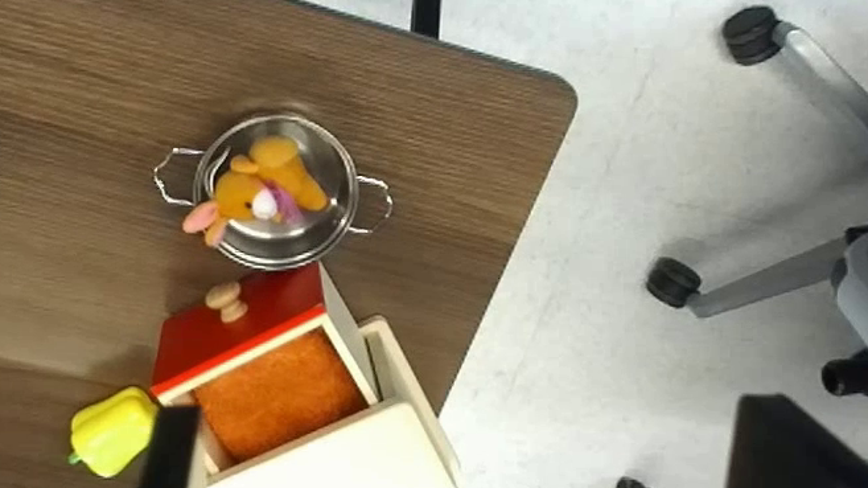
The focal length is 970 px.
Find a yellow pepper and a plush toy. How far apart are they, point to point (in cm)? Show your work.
Yellow pepper: pixel (116, 422), depth ≈ 65.6 cm
Plush toy: pixel (270, 191), depth ≈ 55.4 cm
Gap across the image ≈ 17.8 cm
Depth gap = 65.6 − 55.4 = 10.2 cm
Straight-line distance = √(gap across the image² + depth gap²) = √(17.8² + 10.2²) = 20.5 cm
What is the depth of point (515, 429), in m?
1.613
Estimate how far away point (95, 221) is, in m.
0.612
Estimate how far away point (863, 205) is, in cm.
140.6
